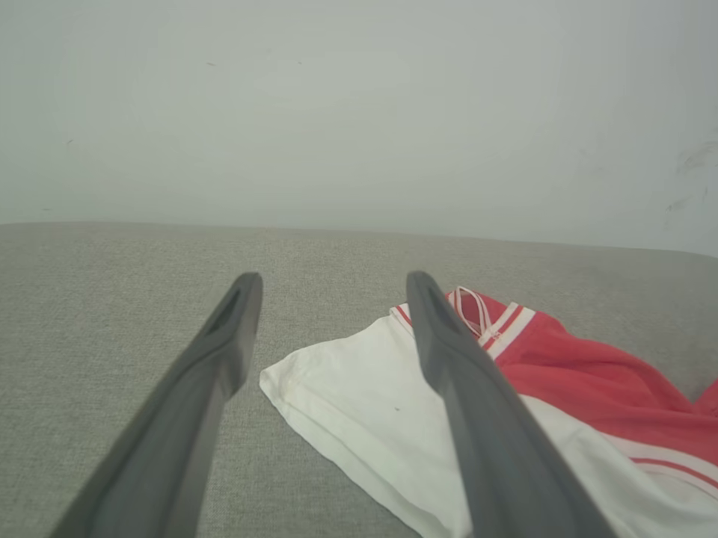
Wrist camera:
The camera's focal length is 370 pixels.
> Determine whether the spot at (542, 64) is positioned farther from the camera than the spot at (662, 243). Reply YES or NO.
NO
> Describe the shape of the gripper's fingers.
They are long and narrow, tapering toward rounded tips.
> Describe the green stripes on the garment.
There are no green stripes on the garment; its visible stripes are red and white.
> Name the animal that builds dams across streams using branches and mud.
Beavers build dams across streams using branches and mud.
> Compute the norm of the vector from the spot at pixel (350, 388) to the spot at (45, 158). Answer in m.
0.570
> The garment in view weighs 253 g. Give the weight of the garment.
253 g
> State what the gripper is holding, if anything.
Nothing visible between the fingers
